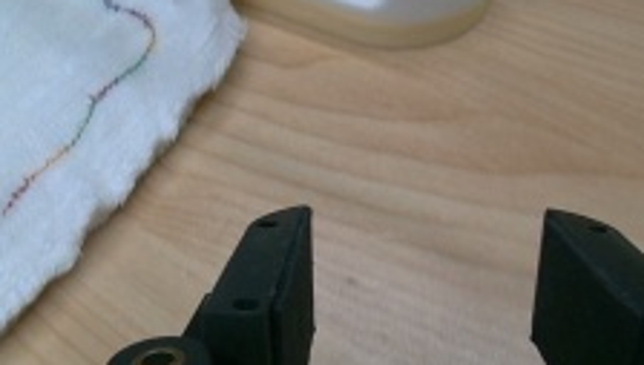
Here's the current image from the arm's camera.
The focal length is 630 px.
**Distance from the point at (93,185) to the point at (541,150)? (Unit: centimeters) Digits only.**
28.1

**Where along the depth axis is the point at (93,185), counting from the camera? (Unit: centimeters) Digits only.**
39.2

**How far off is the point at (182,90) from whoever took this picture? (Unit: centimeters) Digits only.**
43.3

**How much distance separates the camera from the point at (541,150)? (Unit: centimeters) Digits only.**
39.6

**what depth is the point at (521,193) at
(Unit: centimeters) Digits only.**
37.6

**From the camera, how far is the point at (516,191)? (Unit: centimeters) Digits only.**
37.7

